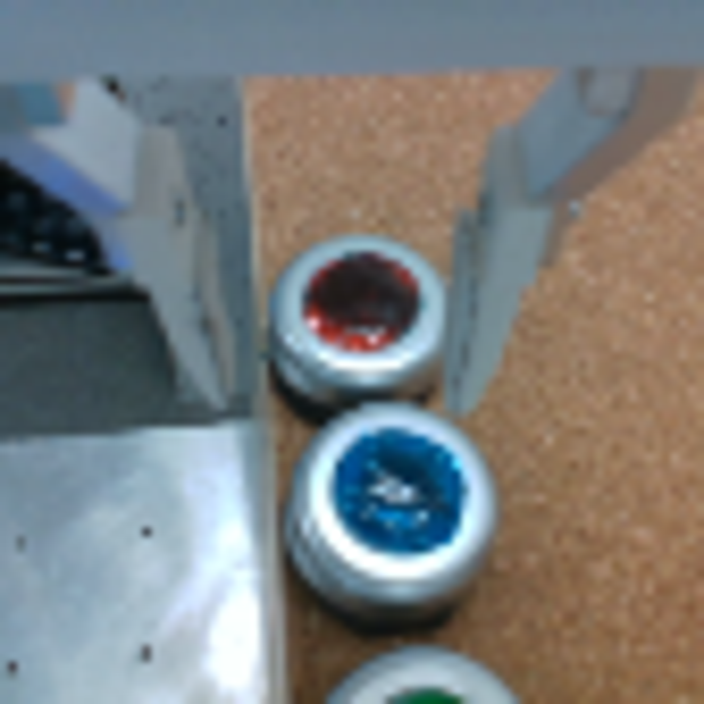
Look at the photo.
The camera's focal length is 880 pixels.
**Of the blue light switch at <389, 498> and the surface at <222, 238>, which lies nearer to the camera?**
the blue light switch at <389, 498>

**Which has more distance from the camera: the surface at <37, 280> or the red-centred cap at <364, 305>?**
the surface at <37, 280>

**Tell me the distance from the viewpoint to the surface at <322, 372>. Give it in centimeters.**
30.3cm

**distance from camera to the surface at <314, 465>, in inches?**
10.9in

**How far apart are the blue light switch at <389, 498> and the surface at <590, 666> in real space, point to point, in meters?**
0.089m

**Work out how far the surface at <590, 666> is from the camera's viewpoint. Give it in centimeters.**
29.2cm

